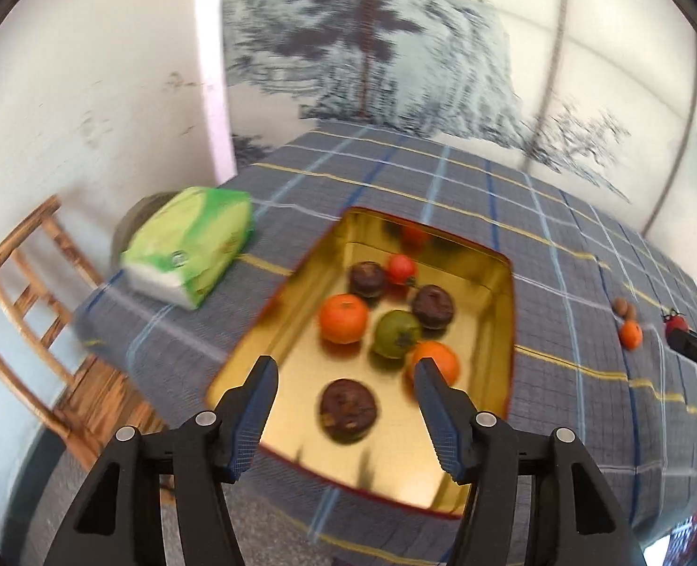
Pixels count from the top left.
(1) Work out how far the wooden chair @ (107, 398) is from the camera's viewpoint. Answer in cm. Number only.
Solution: 43.4
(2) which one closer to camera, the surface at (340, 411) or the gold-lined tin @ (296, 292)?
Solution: surface at (340, 411)
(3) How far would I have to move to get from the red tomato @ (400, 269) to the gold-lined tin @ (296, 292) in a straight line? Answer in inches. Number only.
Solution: 3.9
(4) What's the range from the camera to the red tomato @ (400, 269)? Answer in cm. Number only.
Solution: 26.5
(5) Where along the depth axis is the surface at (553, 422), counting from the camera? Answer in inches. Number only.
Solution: 7.3
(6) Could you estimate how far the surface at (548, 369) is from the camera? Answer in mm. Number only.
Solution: 224
